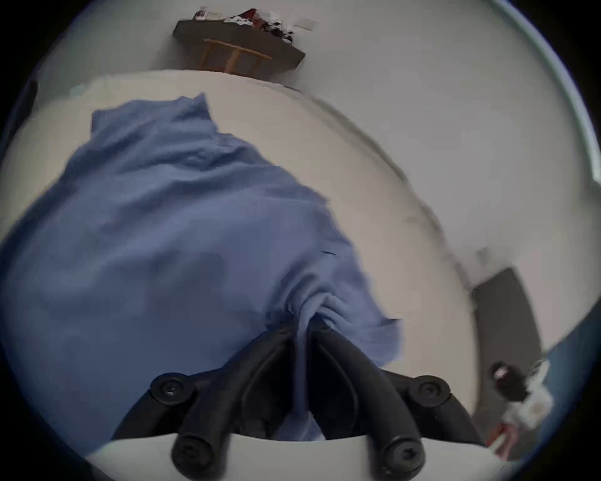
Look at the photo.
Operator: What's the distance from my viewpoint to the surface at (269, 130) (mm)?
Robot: 294 mm
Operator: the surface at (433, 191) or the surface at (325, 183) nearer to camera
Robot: the surface at (325, 183)
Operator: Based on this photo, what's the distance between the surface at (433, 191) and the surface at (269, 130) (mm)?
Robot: 838 mm
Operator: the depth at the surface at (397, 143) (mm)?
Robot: 736 mm
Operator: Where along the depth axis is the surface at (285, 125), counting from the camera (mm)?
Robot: 348 mm
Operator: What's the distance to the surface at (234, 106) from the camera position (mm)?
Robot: 276 mm
